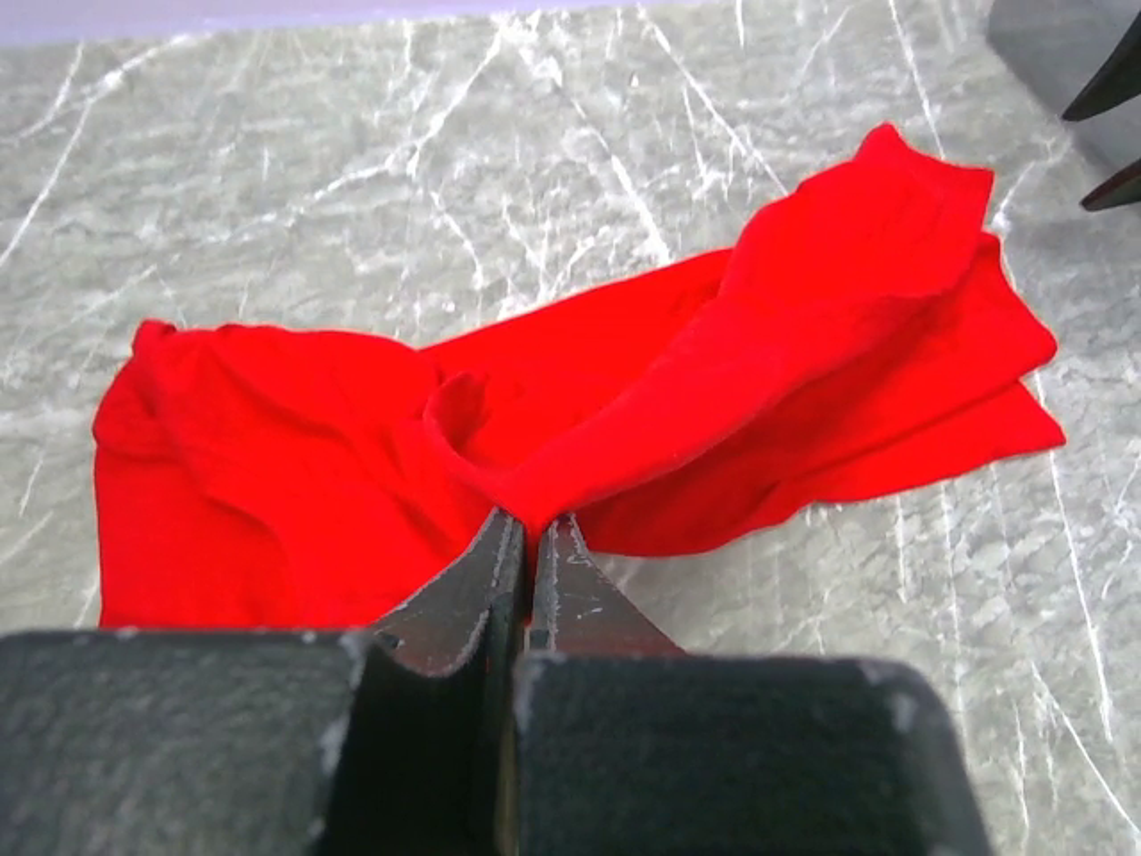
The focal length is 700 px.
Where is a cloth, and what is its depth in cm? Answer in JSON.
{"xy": [291, 480], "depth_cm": 35.0}
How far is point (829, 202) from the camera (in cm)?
45.3
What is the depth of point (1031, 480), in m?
0.416
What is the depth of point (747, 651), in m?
0.354
